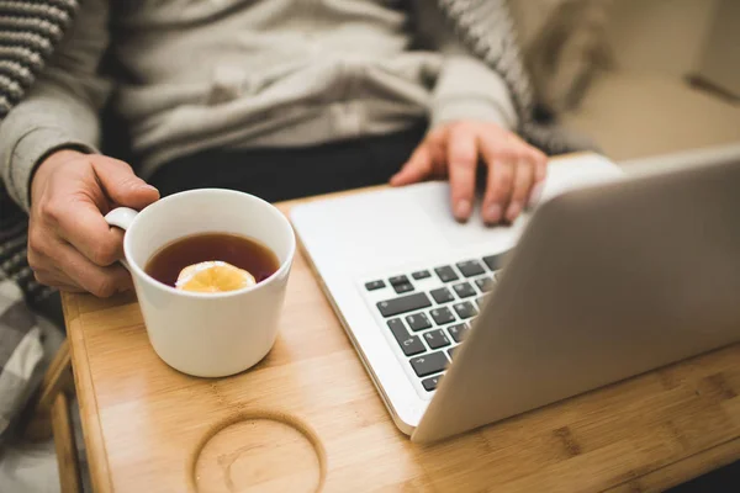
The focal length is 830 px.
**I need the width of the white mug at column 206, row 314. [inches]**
My estimate is 3.4in.

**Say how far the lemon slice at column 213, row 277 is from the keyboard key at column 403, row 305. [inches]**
About 4.7in, straight-line.

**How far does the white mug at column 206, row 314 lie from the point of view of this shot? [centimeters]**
About 43.3cm.

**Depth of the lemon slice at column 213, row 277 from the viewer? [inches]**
Somewhere near 18.5in.

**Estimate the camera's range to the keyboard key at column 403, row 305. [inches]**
20.3in.

